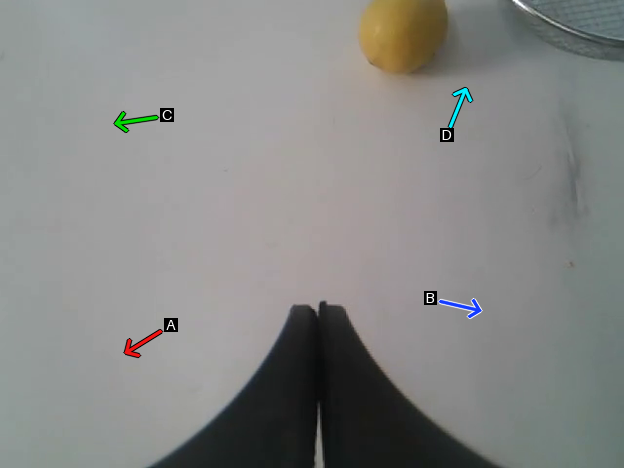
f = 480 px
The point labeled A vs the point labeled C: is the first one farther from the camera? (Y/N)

N

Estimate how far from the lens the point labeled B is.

Looking through the camera, the point labeled B is about 12 in away.

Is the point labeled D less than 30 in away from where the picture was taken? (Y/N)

Y

